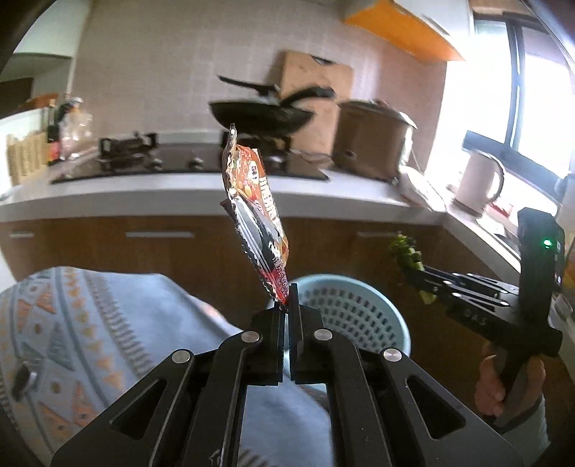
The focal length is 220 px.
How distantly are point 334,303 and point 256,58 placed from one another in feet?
3.027

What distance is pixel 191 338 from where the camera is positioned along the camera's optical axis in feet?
0.764

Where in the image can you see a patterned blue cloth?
[90,323]

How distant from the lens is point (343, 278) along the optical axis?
46.6 centimetres

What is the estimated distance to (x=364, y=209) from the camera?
17.82 inches

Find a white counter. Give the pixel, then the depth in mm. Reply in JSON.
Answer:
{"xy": [180, 198], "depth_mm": 343}

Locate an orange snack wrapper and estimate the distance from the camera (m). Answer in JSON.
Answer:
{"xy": [257, 212], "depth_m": 0.099}

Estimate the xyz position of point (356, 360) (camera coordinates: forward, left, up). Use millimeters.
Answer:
(61, -22, -40)

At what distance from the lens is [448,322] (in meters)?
0.510

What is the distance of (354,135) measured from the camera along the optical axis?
1.985 ft

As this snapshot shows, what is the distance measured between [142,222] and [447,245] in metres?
0.771

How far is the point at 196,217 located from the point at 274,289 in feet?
1.084

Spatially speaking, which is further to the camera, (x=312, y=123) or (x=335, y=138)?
(x=312, y=123)

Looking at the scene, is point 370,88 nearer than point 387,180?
No

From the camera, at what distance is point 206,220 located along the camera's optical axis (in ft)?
1.280

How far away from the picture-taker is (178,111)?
705 millimetres

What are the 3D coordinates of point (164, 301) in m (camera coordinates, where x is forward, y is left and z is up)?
(0.262, 0.171, -0.087)

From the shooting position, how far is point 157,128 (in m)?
0.713

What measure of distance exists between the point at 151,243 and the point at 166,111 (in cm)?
64.5

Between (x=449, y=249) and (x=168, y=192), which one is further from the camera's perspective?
(x=449, y=249)
